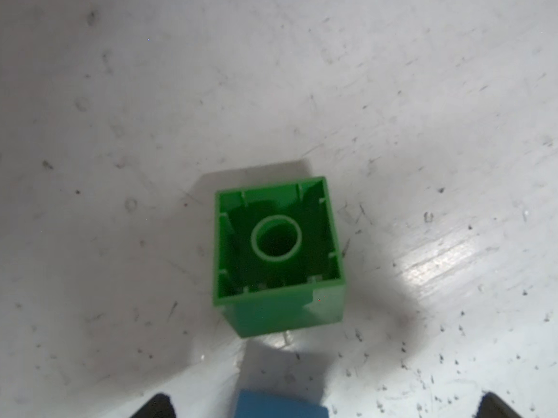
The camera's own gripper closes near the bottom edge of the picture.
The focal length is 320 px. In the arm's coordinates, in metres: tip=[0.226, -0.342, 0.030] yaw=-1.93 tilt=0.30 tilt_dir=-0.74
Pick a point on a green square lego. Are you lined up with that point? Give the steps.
Green square lego: pixel (278, 265)
Where the gripper would land: (312, 364)
Error right in the picture ≈ -0.010 m
Error up in the picture ≈ 0.042 m
Picture right, in the arm's axes = (cos(yaw), sin(yaw)) = (cos(-1.93), sin(-1.93)) = (-0.352, -0.936)
Picture up, in the arm's axes = (-sin(yaw), cos(yaw)) = (0.936, -0.352)
Move = error right × picture right + error up × picture up = -0.010 × (-0.352, -0.936) + 0.042 × (0.936, -0.352) = (0.043, -0.005) m
Target = tip + move = (0.226, -0.342) + (0.043, -0.005) = (0.269, -0.347) m
Distance to move = √(0.043² + (-0.005)²) = 0.043 m
Lined up (within 0.02 m)? 0.043 ≥ 0.02, so no
